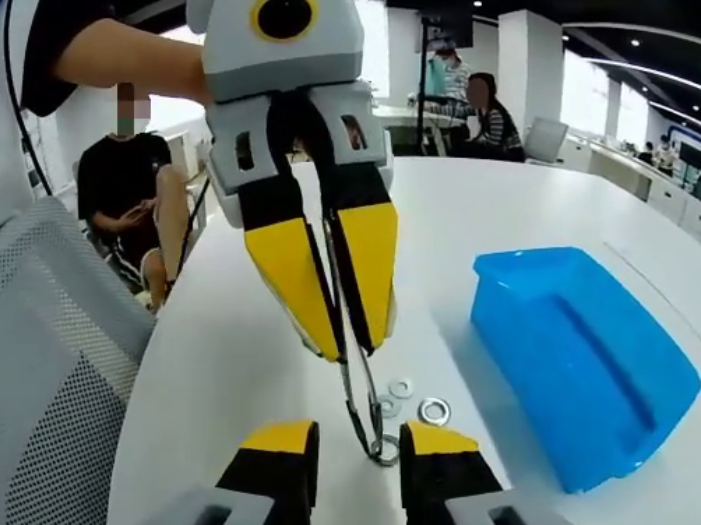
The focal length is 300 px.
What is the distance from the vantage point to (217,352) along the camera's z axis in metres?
0.191

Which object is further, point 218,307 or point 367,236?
point 218,307

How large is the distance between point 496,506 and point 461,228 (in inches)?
13.03

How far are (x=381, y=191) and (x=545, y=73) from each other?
4.509 meters

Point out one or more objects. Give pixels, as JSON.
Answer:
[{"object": "grey mesh chair", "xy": [11, 370]}]

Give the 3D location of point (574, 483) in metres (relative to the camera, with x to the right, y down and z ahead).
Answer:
(0.114, 0.109, 0.083)

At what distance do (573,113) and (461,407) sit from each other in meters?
5.525

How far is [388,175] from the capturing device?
114 mm

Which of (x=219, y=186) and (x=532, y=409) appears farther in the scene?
(x=532, y=409)

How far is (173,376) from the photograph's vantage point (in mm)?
171

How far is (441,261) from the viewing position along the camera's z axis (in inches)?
11.00

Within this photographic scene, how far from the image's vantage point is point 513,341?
0.153 m

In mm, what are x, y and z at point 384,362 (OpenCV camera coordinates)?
(22, 64, 181)

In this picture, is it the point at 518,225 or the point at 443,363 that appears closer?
the point at 443,363

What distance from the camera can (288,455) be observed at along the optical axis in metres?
0.075

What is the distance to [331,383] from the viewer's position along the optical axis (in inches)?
6.66

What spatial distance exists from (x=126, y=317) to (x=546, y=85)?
4607mm

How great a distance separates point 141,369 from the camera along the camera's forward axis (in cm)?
17.3
